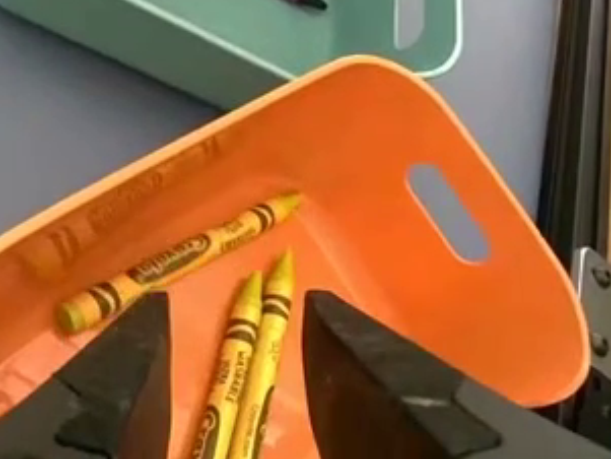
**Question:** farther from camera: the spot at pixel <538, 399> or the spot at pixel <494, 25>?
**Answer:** the spot at pixel <494, 25>

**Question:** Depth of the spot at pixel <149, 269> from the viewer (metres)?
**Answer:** 0.174 meters

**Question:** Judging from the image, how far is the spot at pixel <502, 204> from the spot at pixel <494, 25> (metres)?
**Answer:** 0.181 meters

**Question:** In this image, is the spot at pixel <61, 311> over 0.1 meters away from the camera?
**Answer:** yes

